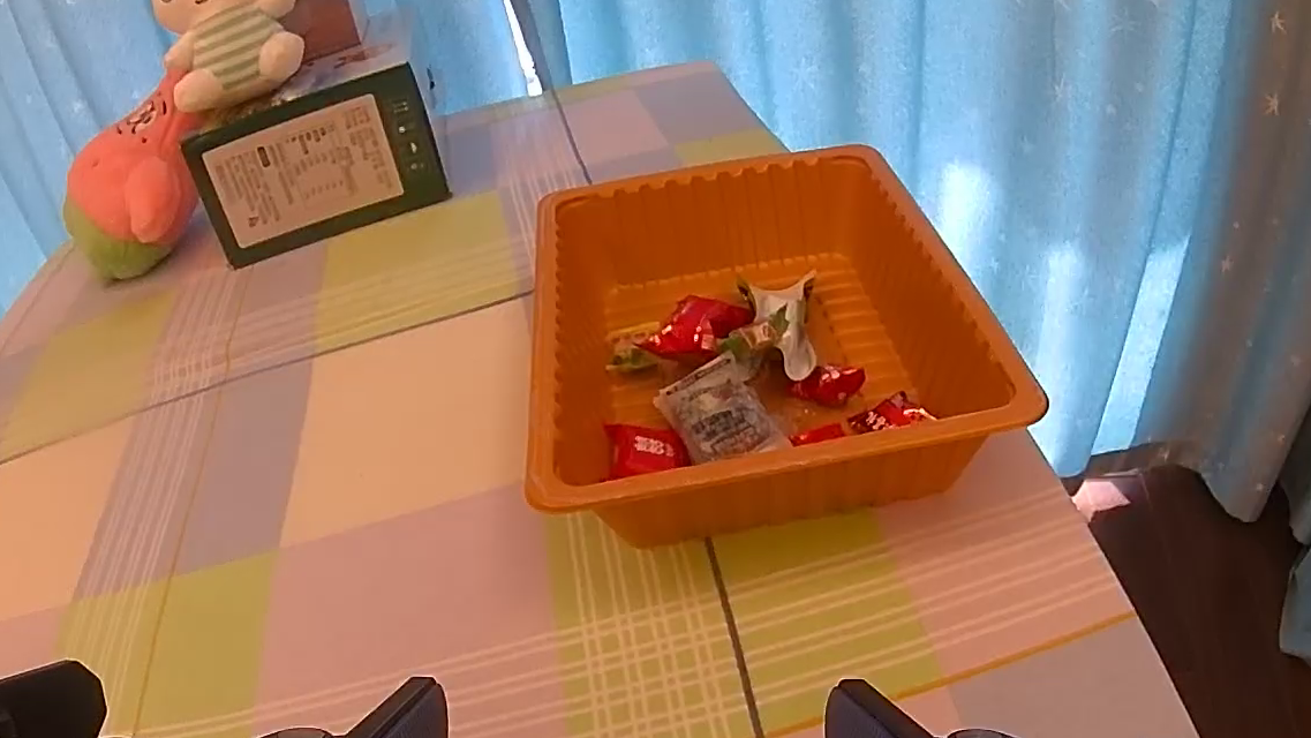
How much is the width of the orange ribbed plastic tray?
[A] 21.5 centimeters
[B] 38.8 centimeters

A

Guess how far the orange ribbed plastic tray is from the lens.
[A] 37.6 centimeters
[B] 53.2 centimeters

B

